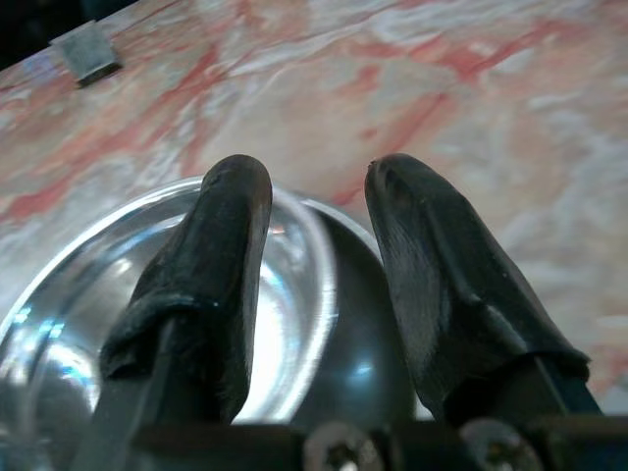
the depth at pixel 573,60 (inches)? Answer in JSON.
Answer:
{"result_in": 10.4}
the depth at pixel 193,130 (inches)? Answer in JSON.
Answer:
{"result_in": 13.6}
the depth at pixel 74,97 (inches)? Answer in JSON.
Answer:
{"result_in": 19.5}
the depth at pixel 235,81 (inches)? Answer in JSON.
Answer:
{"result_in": 15.3}
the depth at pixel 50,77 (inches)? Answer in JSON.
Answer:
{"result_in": 23.1}
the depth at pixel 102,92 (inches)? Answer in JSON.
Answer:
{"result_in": 18.8}
